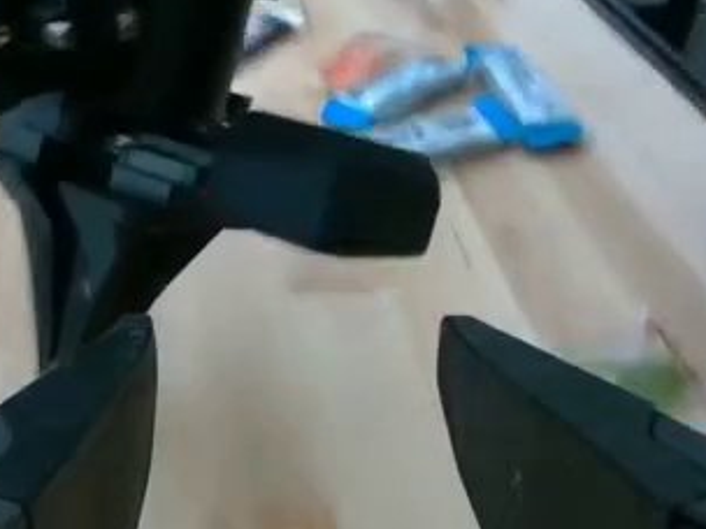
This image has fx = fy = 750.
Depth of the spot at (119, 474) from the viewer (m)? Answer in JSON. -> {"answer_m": 0.081}
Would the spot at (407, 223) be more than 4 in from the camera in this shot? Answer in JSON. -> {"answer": true}
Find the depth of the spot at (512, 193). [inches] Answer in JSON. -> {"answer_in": 14.5}
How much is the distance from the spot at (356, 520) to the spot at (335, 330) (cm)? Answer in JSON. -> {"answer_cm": 7.9}
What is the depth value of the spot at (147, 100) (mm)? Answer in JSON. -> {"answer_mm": 192}
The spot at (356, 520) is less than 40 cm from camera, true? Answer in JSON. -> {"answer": true}
